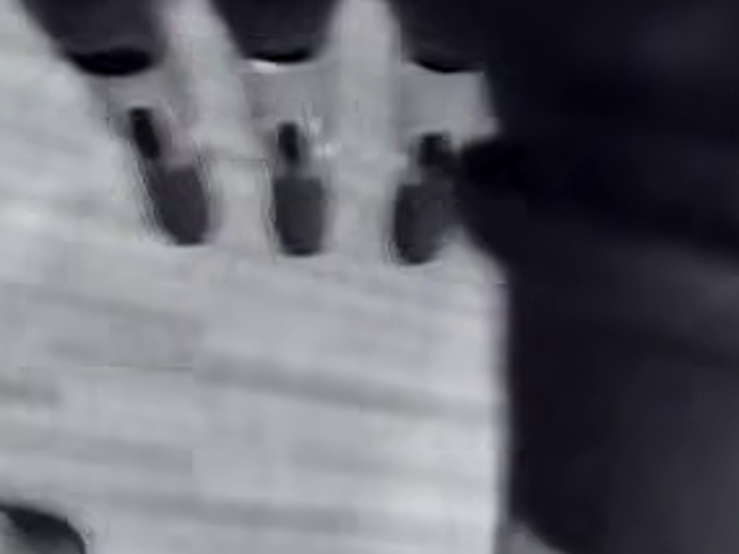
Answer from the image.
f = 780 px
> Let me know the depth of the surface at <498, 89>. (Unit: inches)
Approximately 4.2 in.
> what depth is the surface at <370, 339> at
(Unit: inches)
I'd say 23.6 in.
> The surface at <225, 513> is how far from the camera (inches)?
Depth: 20.5 in.
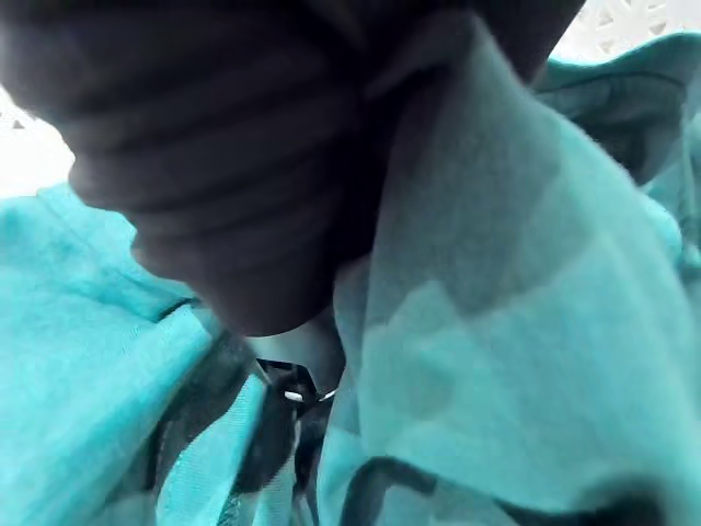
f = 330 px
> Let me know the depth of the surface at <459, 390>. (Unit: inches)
Approximately 2.2 in.
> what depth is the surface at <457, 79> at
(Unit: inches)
I'd say 1.9 in.
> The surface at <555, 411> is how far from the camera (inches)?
Depth: 1.9 in.
